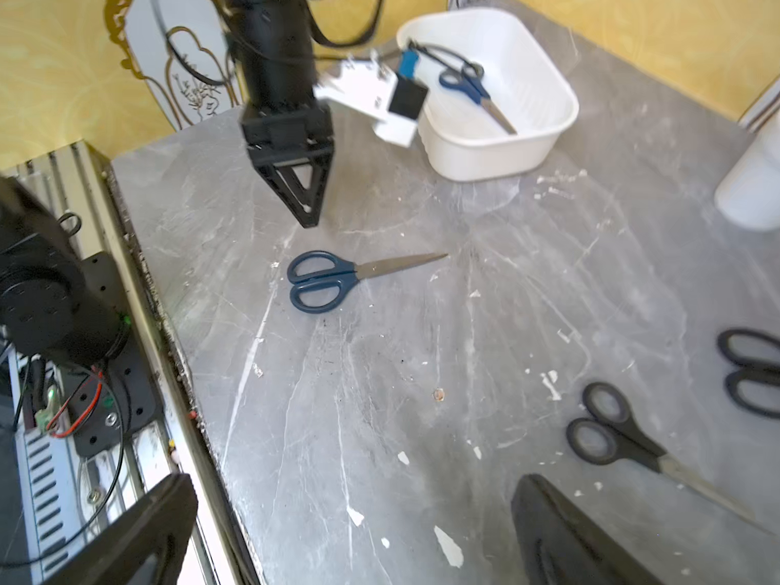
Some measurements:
(1) How far should you strafe to line up with the white storage box at (471,149)?
A) left 5.2 inches
B) right 5.2 inches
Solution: B) right 5.2 inches
(2) Question for the scene: gripper goes 30 inches ahead in its facing direction — is the white storage box at (471,149) still beyond it?
A) Yes
B) No
Solution: B) No
(3) Tell me the up/down offset of the white storage box at (471,149) relative to the end effector's line of sight in the wrist image.
A) down 2.1 inches
B) up 2.1 inches
Solution: B) up 2.1 inches
